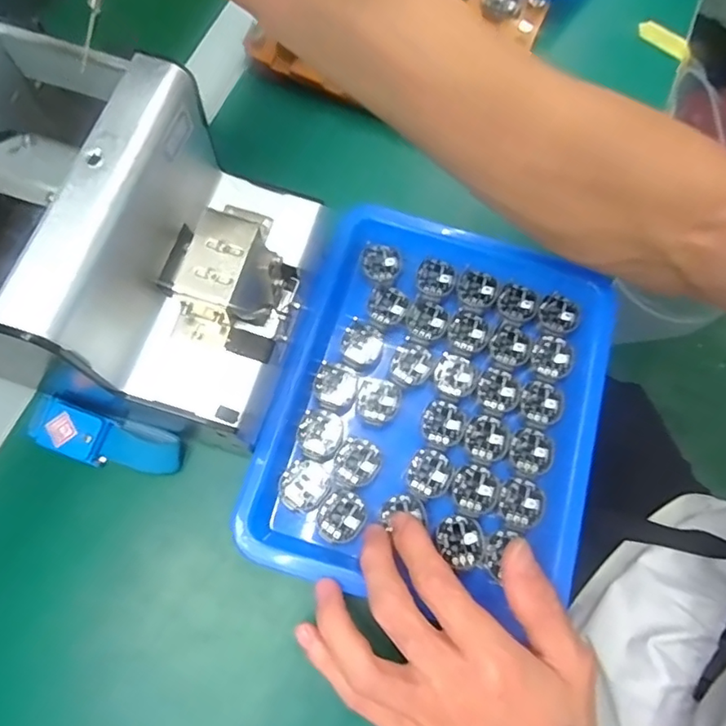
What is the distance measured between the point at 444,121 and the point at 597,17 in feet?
1.45

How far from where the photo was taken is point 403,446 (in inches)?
12.19

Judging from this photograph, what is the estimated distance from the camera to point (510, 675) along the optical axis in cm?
23.3

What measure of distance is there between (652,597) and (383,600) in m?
0.30

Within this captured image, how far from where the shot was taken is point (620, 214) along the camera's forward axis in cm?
26.4

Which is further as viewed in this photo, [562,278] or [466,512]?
[562,278]

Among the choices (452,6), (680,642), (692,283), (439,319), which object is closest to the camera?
(452,6)

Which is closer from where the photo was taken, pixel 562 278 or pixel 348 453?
pixel 348 453

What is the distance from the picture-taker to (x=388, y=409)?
1.036 ft

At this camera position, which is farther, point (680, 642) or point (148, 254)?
point (680, 642)

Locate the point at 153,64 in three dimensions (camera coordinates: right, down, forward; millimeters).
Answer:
(-81, -116, 215)

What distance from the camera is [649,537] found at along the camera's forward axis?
0.47m

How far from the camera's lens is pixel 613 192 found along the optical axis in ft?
0.84

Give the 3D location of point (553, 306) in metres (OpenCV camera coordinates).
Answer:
(0.118, -0.035, 0.343)

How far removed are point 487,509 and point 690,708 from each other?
0.867ft

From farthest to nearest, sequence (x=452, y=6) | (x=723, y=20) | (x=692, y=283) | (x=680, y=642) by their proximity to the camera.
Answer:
(x=723, y=20)
(x=680, y=642)
(x=692, y=283)
(x=452, y=6)

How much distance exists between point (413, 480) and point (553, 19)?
1.679 feet

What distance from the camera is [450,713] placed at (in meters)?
0.24

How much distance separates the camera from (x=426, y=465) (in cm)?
30.7

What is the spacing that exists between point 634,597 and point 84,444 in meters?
0.42

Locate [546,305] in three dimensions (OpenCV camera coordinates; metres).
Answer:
(0.113, -0.035, 0.342)

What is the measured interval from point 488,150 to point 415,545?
187mm

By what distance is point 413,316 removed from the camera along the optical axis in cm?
33.4
